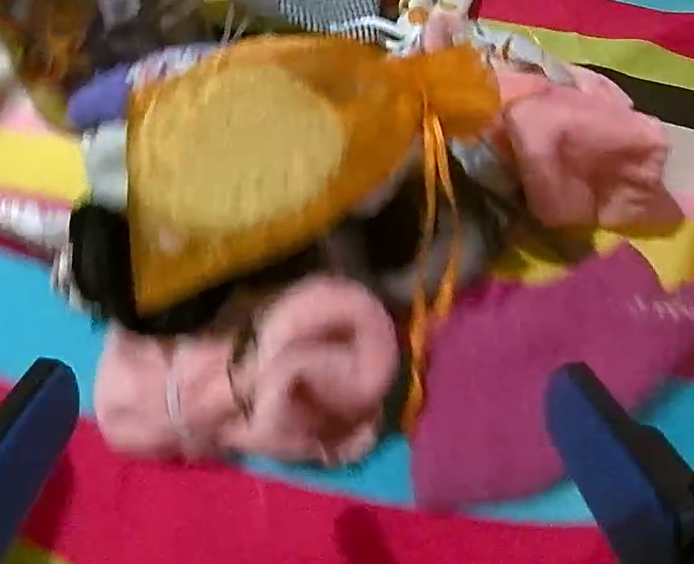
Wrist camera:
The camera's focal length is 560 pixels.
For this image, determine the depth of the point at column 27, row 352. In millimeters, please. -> 240 mm
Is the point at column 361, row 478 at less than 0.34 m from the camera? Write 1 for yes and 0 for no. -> 1
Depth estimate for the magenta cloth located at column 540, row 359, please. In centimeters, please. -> 19.5 cm
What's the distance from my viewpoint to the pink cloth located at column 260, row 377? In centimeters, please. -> 18.5 cm
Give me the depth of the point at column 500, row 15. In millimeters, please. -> 365 mm
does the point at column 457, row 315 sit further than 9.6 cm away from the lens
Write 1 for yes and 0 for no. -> 1
